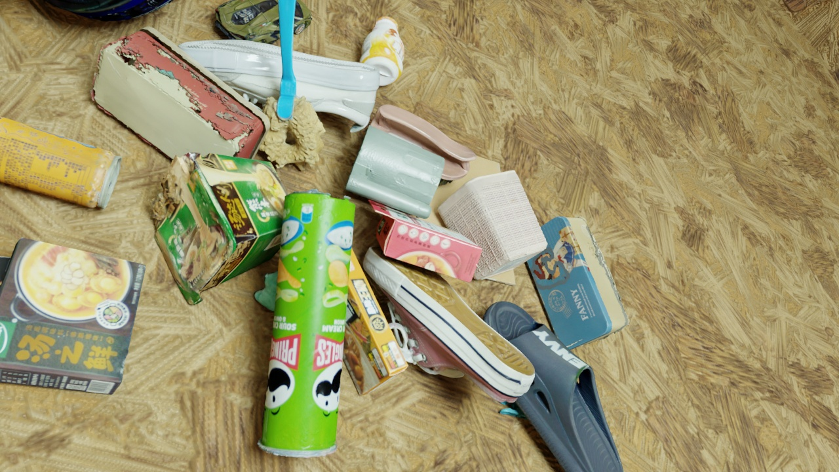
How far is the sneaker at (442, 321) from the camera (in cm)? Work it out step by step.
Edge pixels: (365, 252), (519, 397)
True span parallel to the image plane: about 23.2 cm
Span in pixels = sqrt((519 - 365)^2 + (397 - 252)^2) = 212 px
Focal length: about 600 px
Depth = focal length * true span / span in pixels = 600 * 23.2 / 212 = 65.7 cm
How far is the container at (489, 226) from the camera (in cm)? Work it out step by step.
Edge pixels: (468, 181), (513, 270)
True span parallel to the image plane: about 12.9 cm
Span in pixels = sqrt((513 - 468)^2 + (270 - 181)^2) = 100 px
Depth = focal length * true span / span in pixels = 600 * 12.9 / 100 = 77.4 cm
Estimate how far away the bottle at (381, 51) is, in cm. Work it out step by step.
Edge pixels: (391, 18), (379, 86)
True span parallel to the image plane: about 10.1 cm
Span in pixels = sqrt((391 - 379)^2 + (86 - 18)^2) = 69 px
Depth = focal length * true span / span in pixels = 600 * 10.1 / 69 = 87.8 cm
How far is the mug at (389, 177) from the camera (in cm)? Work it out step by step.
Edge pixels: (356, 157), (437, 188)
True span parallel to the image plane: about 10.5 cm
Span in pixels = sqrt((437 - 356)^2 + (188 - 157)^2) = 87 px
Depth = focal length * true span / span in pixels = 600 * 10.5 / 87 = 72.4 cm
